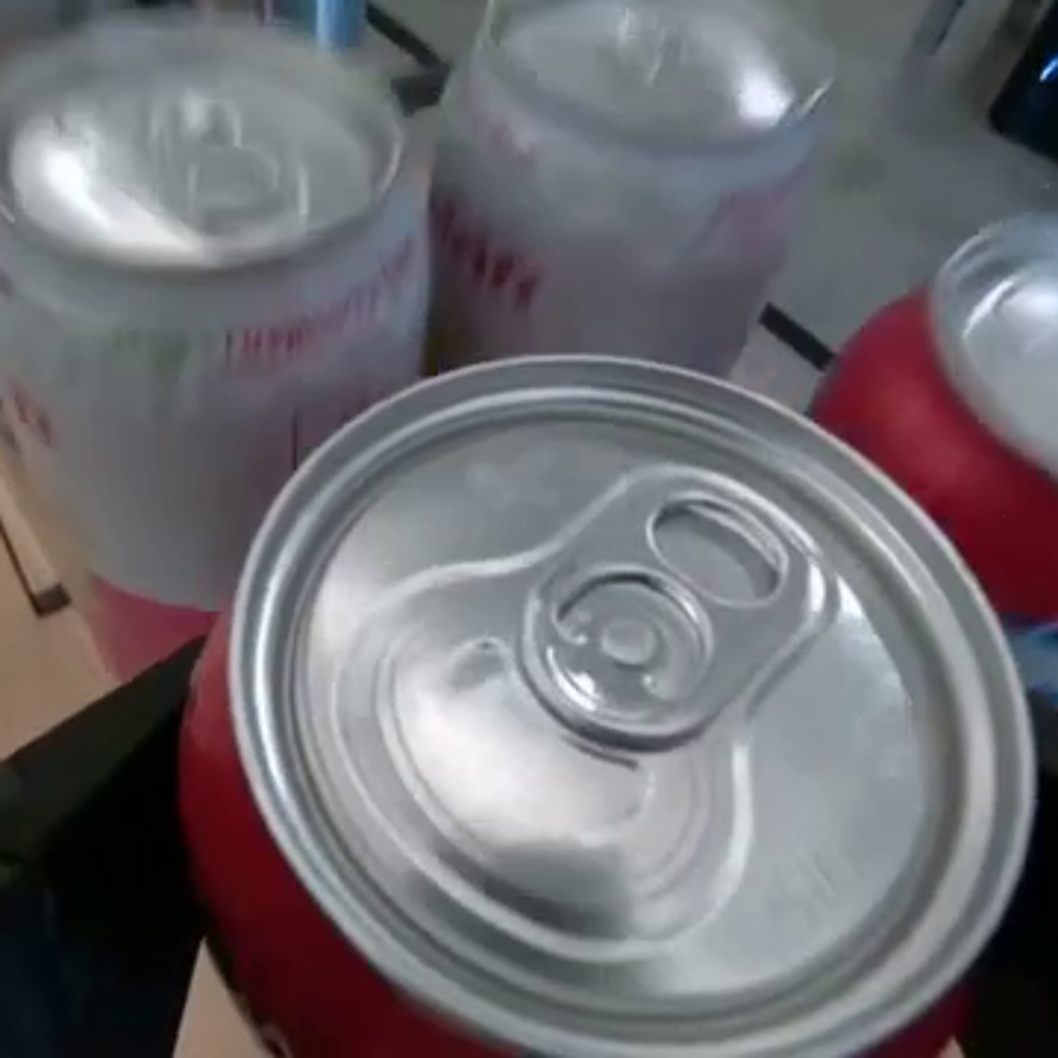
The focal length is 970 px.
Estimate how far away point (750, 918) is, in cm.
6.5
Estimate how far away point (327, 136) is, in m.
0.130
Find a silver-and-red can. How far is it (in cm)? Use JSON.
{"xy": [198, 268], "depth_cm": 11.3}
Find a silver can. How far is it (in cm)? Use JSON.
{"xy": [630, 104], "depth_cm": 14.6}
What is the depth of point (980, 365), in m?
0.119
